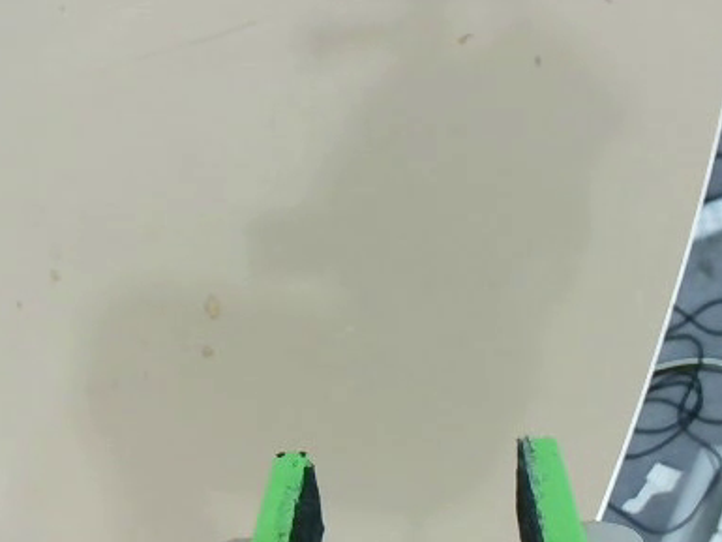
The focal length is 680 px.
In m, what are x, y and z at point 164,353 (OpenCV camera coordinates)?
(-0.095, 0.038, 0.315)

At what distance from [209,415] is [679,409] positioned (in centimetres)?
128.0

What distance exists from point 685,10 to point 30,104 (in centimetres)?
29.8

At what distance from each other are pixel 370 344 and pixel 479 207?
82 millimetres

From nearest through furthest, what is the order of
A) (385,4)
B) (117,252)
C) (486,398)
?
(385,4), (117,252), (486,398)

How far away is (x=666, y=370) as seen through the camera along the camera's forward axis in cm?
130.1

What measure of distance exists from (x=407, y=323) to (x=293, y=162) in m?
0.092

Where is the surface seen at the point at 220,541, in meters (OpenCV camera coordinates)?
(-0.081, 0.149, 0.354)

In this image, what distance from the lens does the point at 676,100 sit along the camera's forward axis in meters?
0.288

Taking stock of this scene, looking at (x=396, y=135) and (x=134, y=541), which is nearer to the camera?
(x=396, y=135)

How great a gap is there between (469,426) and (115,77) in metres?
0.239

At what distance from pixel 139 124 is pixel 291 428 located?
164mm

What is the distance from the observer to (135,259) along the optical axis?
0.300m

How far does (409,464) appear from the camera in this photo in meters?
0.344

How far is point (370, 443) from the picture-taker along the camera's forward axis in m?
0.338

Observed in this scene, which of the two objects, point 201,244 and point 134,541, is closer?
point 201,244

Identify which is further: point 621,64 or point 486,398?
point 486,398

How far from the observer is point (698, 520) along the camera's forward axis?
1.440m

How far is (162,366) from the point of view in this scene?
318 mm

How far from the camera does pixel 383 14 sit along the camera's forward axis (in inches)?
10.70

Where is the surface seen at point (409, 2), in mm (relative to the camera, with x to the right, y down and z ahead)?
(19, -113, 271)

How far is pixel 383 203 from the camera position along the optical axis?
299 millimetres

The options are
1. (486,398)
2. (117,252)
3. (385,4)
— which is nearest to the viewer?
(385,4)
